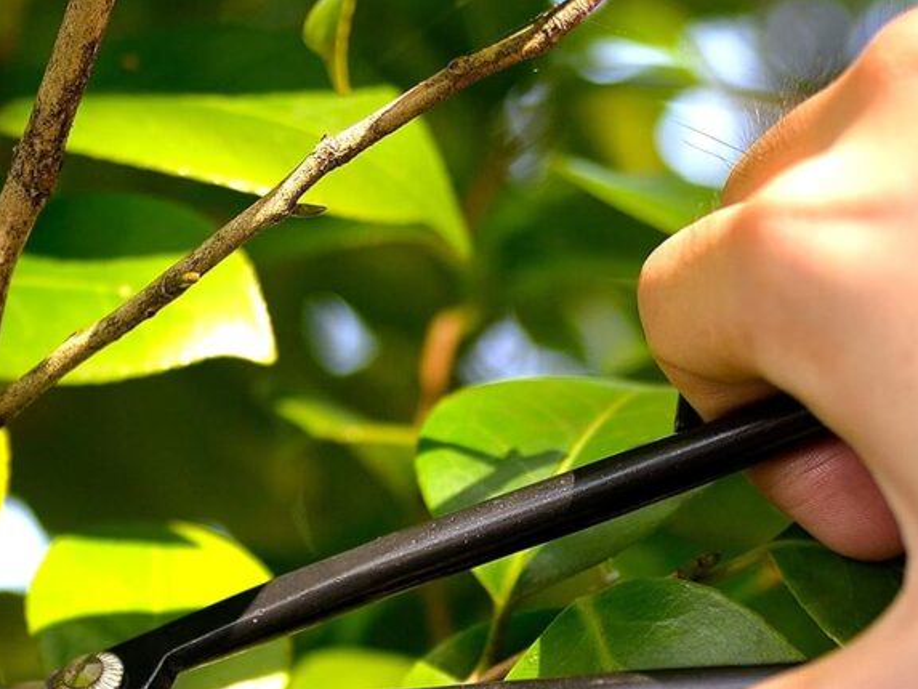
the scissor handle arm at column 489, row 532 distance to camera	13.7in
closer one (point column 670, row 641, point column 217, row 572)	Point column 670, row 641
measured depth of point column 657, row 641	14.0in
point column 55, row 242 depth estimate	17.1in
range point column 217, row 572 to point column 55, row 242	2.6in
